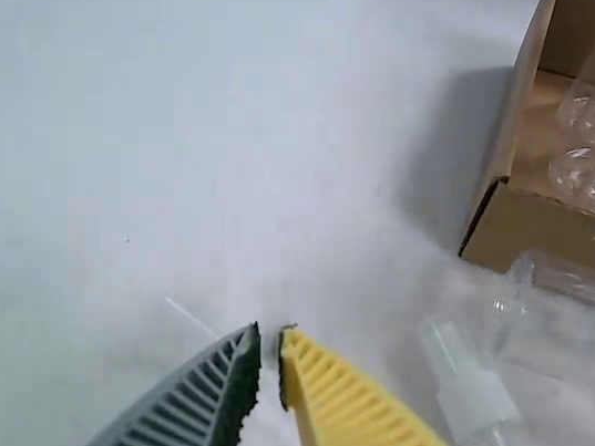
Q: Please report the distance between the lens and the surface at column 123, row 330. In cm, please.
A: The distance from the camera to the surface at column 123, row 330 is 21.0 cm.
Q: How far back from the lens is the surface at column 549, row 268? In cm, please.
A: The surface at column 549, row 268 sits 21.7 cm from the camera.
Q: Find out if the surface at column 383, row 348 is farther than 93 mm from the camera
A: Yep
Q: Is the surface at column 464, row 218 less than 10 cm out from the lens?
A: Nope
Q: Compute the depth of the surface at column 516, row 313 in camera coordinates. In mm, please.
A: From the viewpoint of this photo, the surface at column 516, row 313 is 218 mm away.
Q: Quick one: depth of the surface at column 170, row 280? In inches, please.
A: The distance between the lens and the surface at column 170, row 280 is 8.8 in.
